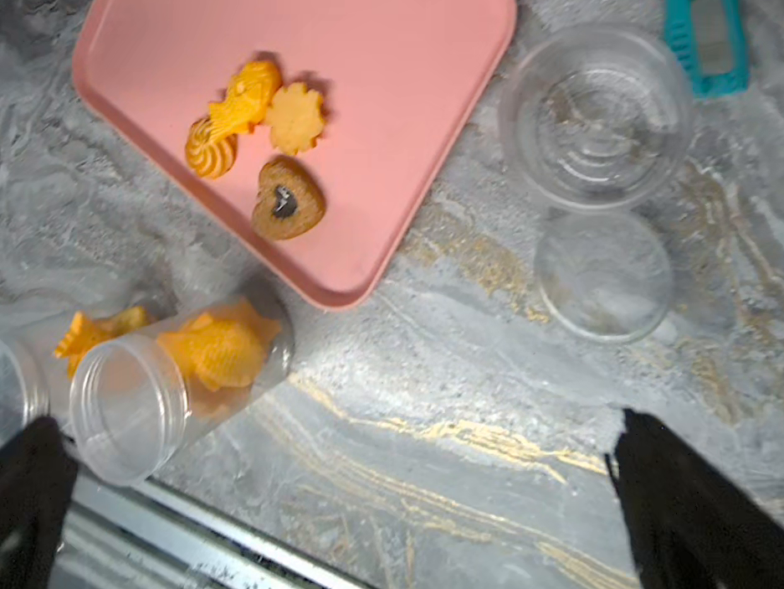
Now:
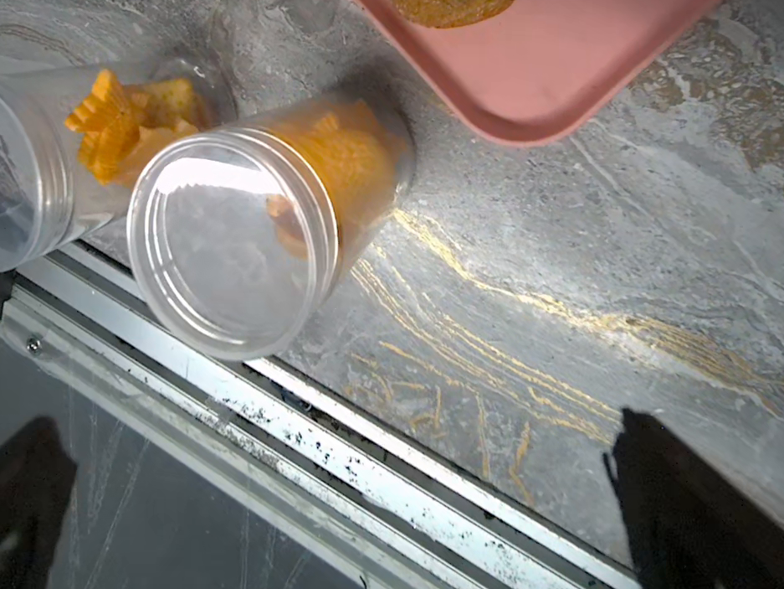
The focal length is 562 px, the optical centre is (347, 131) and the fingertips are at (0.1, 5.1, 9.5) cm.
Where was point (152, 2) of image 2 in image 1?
[121, 255]
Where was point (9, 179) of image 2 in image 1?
[13, 398]
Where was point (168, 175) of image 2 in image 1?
[88, 374]
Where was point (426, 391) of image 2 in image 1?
[335, 521]
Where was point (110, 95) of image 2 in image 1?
[83, 327]
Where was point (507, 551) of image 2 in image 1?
out of view
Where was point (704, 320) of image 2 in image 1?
[495, 414]
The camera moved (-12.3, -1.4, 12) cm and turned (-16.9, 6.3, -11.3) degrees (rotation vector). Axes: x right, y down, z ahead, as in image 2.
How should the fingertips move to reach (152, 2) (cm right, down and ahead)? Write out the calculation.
In image 1: (121, 255)
Lens distortion: small
Without the rotation = (121, 255) rotated by (16.9, -6.3, 11.3) degrees = (44, 35)
Parallax in x = 44 - 152 = -108 px
Pixels from centre = 44 - 347 = -303 px
Depth = (focal length * move right - pixels from centre * move ahead) / parallax = (562 * (-12.3) - (-303) * 12) / (-108) = (-6912.6 - (-3636)) / (-108) = -3276.6 / (-108) = 30.3 cm
Right of the camera ≈ -10.5 cm
Down from the camera ≈ -6.5 cm
Offset = (right, down, depth) - fingertips = (-10.5, -6.5, 30.3) - (0.1, 5.1, 9.5) = (-10.6, -11.6, 20.8) cm
Is that point where the fingertips would close? no
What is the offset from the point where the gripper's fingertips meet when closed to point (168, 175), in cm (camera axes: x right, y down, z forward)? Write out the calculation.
In image 1: (88, 374)
Lens distortion: small
Without the rotation = (88, 374) rotated by (16.9, -6.3, 11.3) degrees = (2, 145)
Parallax in x = 2 - 168 = -166 px
Pixels from centre = 2 - 347 = -345 px
Depth = (focal length * move right - pixels from centre * move ahead) / parallax = (562 * (-12.3) - (-345) * 12) / (-166) = (-6912.6 - (-4140)) / (-166) = -2772.6 / (-166) = 16.7 cm
Right of the camera = (x - centre x) * depth / focal length = (168 - 347) * 16.7 / 562 = -5.3 cm
Down from the camera = (y - centre y) * depth / focal length = (175 - 131) * 16.7 / 562 = 1.3 cm
Offset = (right, down, depth) - fingertips = (-5.3, 1.3, 16.7) - (0.1, 5.1, 9.5) = (-5.4, -3.8, 7.2) cm
Is that point where the fingertips would close? no
